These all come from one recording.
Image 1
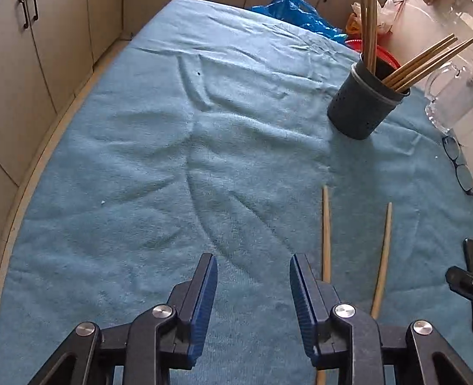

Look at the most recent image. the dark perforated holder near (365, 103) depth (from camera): 11 inches
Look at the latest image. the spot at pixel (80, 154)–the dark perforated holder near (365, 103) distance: 13 inches
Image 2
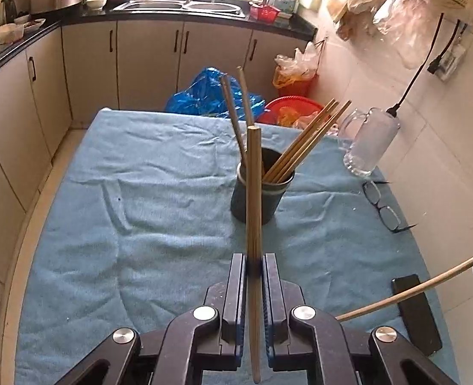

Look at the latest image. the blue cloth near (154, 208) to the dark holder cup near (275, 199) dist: 8 inches
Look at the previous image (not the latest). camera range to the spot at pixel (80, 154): 9 inches
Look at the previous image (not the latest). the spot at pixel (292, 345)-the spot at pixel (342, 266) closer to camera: The spot at pixel (292, 345)
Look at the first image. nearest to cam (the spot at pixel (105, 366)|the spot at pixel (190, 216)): The spot at pixel (105, 366)
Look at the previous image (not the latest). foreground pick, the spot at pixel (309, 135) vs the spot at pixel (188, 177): The spot at pixel (188, 177)
